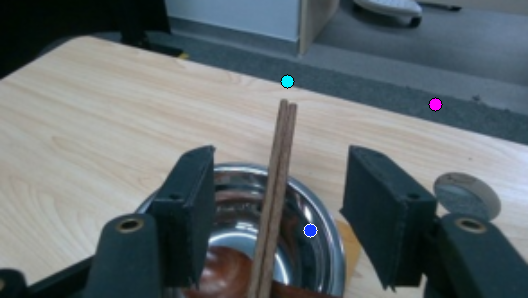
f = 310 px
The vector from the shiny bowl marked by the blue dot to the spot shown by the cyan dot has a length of 1240 mm.
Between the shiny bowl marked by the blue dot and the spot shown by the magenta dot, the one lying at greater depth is the spot shown by the magenta dot.
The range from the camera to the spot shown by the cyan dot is 1387 mm.
